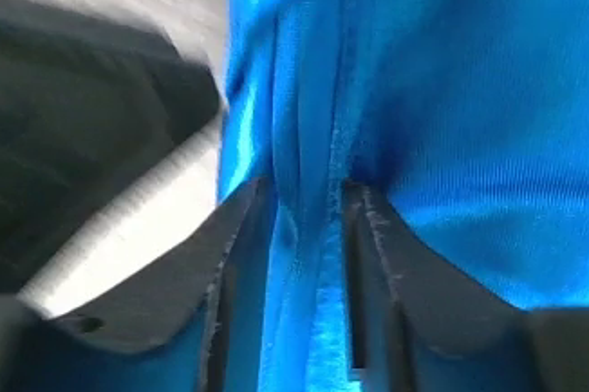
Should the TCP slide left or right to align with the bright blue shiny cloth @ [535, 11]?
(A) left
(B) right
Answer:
B
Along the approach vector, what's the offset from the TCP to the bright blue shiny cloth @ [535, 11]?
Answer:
0.010 meters
